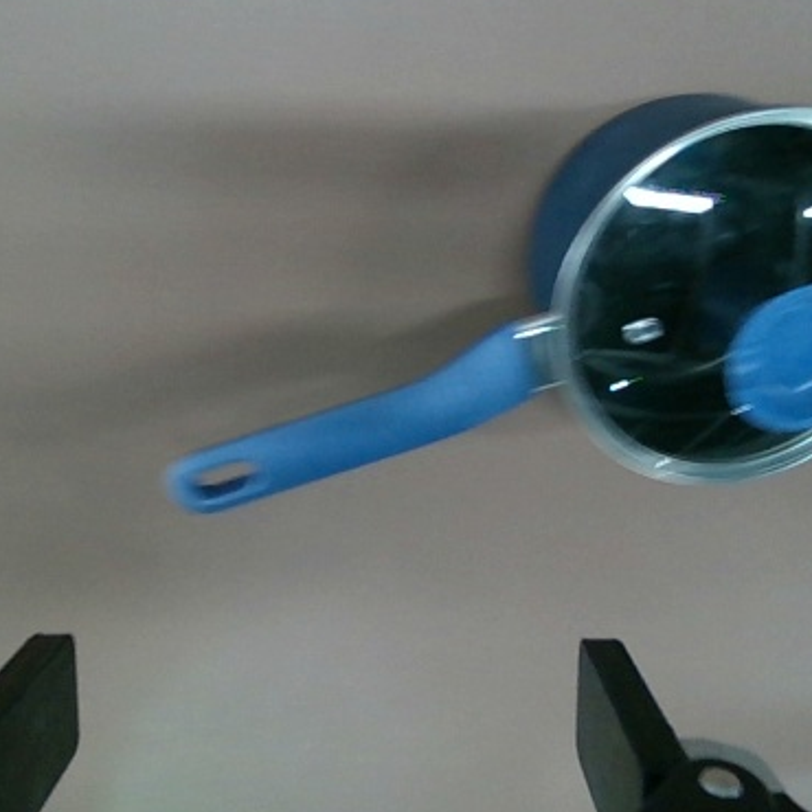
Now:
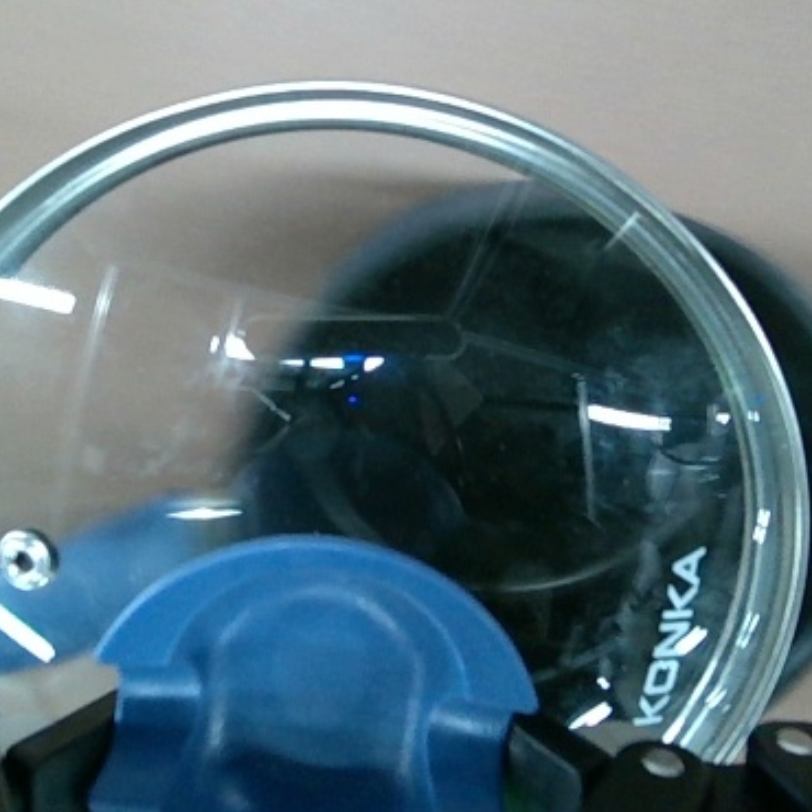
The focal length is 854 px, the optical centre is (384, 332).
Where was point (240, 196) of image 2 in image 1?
[483, 121]
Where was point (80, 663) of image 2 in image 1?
[523, 405]
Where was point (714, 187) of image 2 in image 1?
[796, 70]
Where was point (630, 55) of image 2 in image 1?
out of view
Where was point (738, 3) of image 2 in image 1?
out of view
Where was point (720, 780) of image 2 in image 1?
on the gripper
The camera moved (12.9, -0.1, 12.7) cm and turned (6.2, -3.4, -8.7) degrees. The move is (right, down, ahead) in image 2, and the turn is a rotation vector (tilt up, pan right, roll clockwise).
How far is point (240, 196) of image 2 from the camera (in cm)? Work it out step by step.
In image 1: (483, 121)
Lens distortion: small
Without the rotation = (483, 121) rotated by (-6.2, 3.4, 8.7) degrees = (556, 236)
Shift in x = 556 - 240 = 316 px
Pixels from centre = 556 - 384 = 172 px
Depth = (focal length * move right - pixels from centre * move ahead) / shift = (854 * 12.9 - 172 * 12.7) / 316 = (11016.6 - 2184.4) / 316 = 8832.2 / 316 = 28.0 cm
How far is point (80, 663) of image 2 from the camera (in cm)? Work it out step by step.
In image 1: (523, 405)
Lens distortion: small
Without the rotation = (523, 405) rotated by (-6.2, 3.4, 8.7) degrees = (558, 525)
Shift in x = 558 - 80 = 478 px
Pixels from centre = 558 - 384 = 174 px
Depth = (focal length * move right - pixels from centre * move ahead) / shift = (854 * 12.9 - 174 * 12.7) / 478 = (11016.6 - 2209.8) / 478 = 8806.8 / 478 = 18.4 cm
